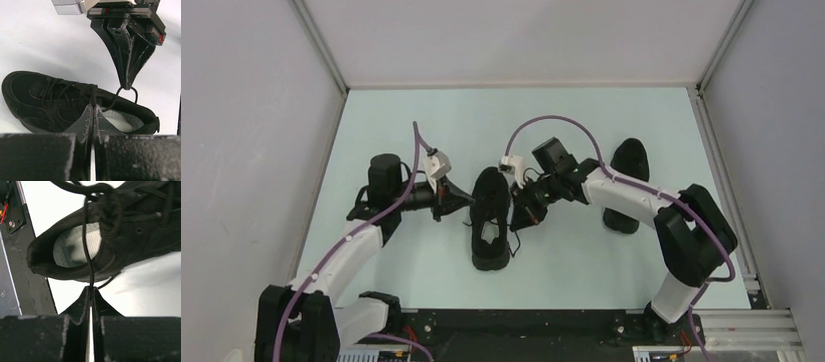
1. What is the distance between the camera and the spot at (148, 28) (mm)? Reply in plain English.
Approximately 178 millimeters.
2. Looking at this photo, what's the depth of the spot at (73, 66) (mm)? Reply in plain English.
359 millimeters, roughly.
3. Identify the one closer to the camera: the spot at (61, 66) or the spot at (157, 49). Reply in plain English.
The spot at (61, 66) is closest.
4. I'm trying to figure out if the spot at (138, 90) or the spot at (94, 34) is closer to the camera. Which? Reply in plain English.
The spot at (138, 90) is in front.
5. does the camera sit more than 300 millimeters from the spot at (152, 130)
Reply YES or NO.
NO
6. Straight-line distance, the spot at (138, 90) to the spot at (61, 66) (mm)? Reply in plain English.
194 millimeters or so.
